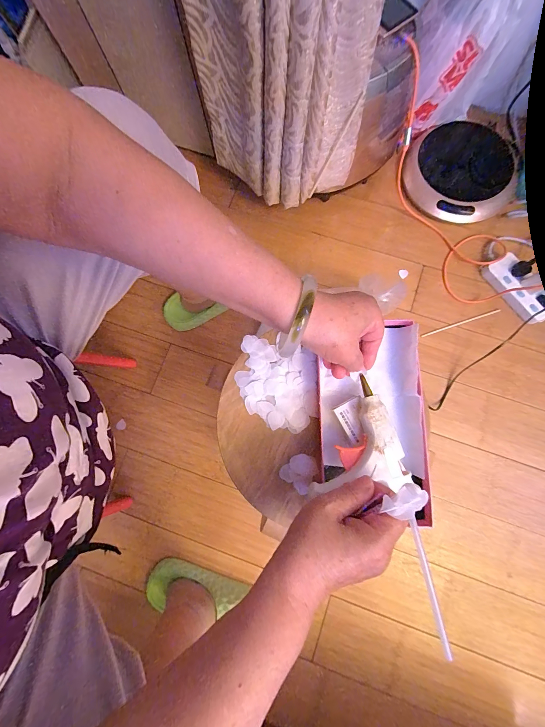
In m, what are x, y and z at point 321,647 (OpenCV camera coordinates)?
(0.098, 0.567, 0.571)

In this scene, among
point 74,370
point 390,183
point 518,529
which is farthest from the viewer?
point 390,183

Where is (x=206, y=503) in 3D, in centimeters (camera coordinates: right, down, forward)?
(-14.3, 30.4, 62.0)

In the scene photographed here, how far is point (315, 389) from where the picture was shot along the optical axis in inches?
13.79

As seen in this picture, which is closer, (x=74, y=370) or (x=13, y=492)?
(x=13, y=492)

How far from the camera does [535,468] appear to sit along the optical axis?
612 mm

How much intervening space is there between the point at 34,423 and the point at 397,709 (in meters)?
0.82

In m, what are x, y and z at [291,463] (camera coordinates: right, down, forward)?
(0.023, 0.117, 0.335)

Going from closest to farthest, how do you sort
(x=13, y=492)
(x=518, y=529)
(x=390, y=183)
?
(x=13, y=492), (x=518, y=529), (x=390, y=183)

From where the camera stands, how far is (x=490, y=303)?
26.01 inches

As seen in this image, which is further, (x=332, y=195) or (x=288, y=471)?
(x=332, y=195)

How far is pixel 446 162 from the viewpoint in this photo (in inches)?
28.04

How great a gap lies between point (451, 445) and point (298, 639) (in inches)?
22.09

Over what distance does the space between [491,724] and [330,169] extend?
3.695 ft

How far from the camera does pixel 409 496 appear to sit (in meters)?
0.22

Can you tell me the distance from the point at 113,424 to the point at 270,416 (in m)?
0.47

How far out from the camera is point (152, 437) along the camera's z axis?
64.9cm

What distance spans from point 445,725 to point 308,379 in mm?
739

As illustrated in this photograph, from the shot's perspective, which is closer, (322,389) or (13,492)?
(13,492)

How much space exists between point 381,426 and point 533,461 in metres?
0.56

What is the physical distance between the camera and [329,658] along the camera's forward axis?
570mm

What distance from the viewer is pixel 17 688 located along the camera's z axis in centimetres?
22.1

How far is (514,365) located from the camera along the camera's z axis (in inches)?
25.45
